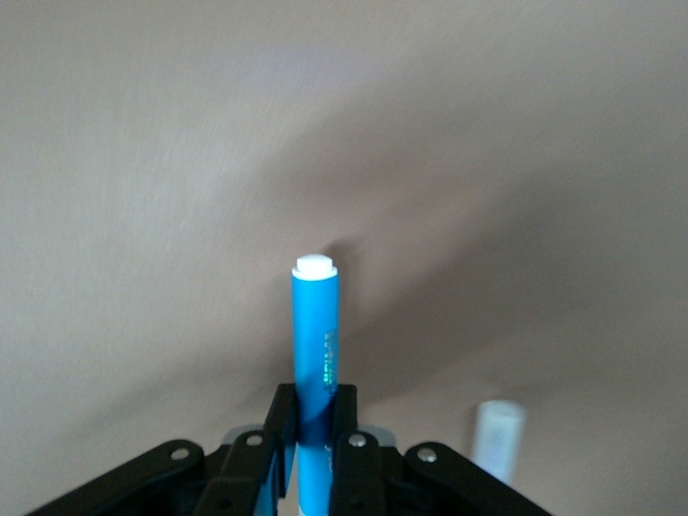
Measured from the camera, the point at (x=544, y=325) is 171 mm away.
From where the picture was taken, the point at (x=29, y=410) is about 176 mm away.
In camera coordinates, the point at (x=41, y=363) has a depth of 172 mm.
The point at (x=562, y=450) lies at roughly 184 mm from the camera.
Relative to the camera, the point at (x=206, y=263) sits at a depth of 164 mm.
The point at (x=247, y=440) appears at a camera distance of 118 mm.
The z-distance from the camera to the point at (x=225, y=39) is 147 mm.
